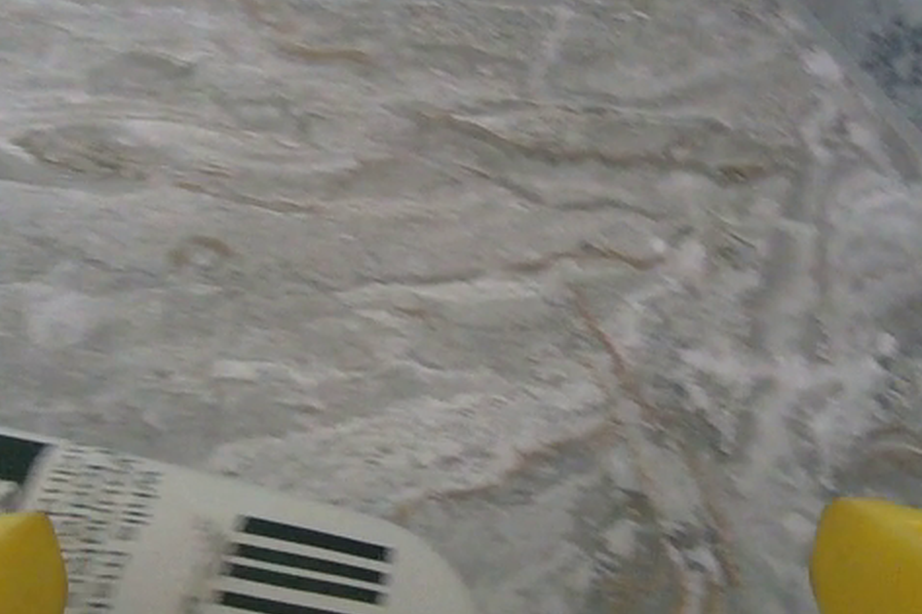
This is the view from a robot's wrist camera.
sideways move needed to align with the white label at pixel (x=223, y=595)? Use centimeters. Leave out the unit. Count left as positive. +3.0
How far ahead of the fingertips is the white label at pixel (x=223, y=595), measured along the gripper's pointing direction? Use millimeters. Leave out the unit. 7
